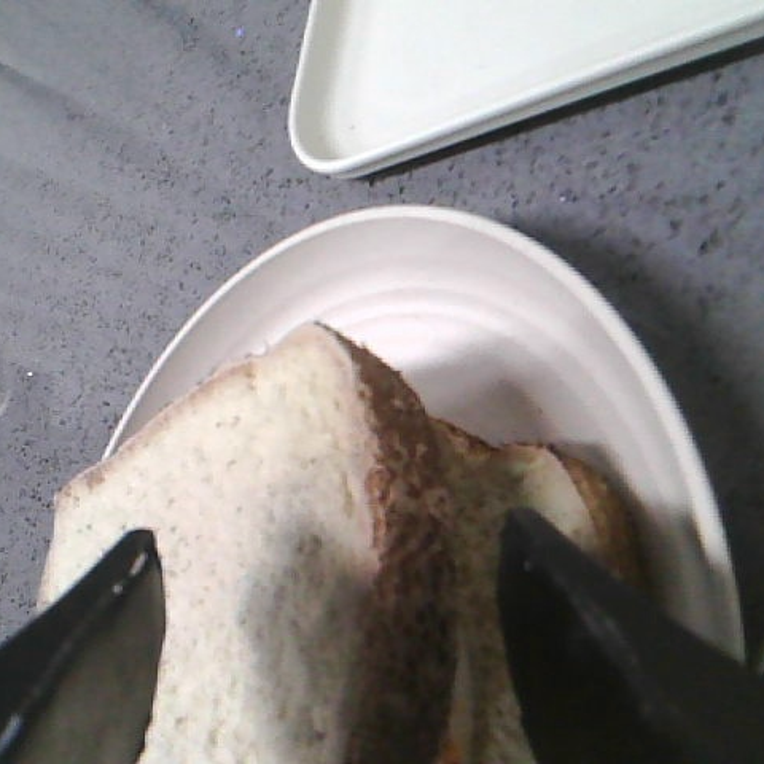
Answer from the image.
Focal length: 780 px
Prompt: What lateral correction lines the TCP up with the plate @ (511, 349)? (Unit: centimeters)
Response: 3.6 centimeters right, more or less.

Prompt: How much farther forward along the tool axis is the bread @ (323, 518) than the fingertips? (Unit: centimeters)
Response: About 0.8 centimeters along the axis.

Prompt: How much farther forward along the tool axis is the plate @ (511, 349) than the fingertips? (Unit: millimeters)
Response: 55 millimeters.

